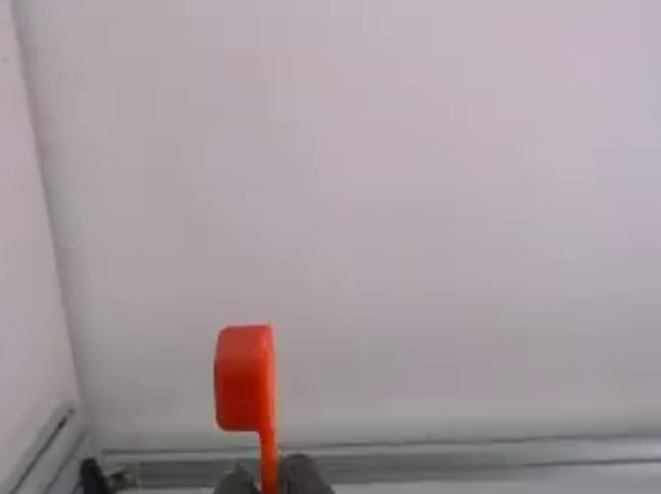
How far does the camera sit from the surface at (346, 201)? Report lengths in cm. Round it. Just the number.
97
I'd like the distance from the camera to the surface at (353, 85). Report lengths in cm. Round it. Just the number.
94
Need depth of the surface at (333, 372) from the camera. Report lengths in cm. Round it. Just the number.
103
distance camera the surface at (640, 115)
Report lengths in cm. Round it. Just the number.
93
how far between the surface at (333, 372) and the surface at (255, 63)
Report lengths in cm. Round it. Just the number.
38
What's the depth to the surface at (255, 63)? Report lengths in cm. Round it. Just the number.
93
